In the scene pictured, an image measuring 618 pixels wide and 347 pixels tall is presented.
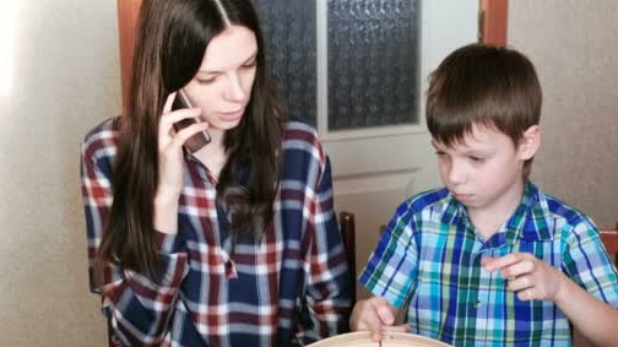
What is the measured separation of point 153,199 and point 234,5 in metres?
0.32

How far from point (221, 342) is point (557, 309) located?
547mm

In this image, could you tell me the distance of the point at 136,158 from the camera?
1.53 metres

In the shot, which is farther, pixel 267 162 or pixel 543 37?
pixel 543 37

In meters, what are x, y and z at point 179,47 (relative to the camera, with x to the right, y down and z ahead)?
(-0.19, -0.19, 1.46)

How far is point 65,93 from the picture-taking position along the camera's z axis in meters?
2.18

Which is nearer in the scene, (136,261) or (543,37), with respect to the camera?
(136,261)

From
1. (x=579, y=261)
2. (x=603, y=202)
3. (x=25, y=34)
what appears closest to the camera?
(x=579, y=261)

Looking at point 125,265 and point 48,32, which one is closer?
point 125,265

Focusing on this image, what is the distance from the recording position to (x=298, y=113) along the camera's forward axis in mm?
2463

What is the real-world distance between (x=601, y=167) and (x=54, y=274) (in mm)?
1396

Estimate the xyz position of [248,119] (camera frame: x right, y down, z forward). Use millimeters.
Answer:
(-99, -88, 1596)

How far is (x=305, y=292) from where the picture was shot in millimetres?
1692

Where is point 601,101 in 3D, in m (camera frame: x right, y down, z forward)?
(0.75, -0.19, 2.49)

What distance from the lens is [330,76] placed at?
245 centimetres

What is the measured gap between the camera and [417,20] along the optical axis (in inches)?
97.3

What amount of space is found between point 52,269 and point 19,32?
547 millimetres

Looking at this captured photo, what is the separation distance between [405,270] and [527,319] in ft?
0.66

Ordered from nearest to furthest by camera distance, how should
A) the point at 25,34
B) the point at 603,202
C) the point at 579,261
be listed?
1. the point at 579,261
2. the point at 25,34
3. the point at 603,202

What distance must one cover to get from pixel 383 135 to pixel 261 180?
98 cm

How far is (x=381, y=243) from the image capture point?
156 centimetres

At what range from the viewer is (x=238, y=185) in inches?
63.2

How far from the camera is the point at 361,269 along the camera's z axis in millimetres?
2549
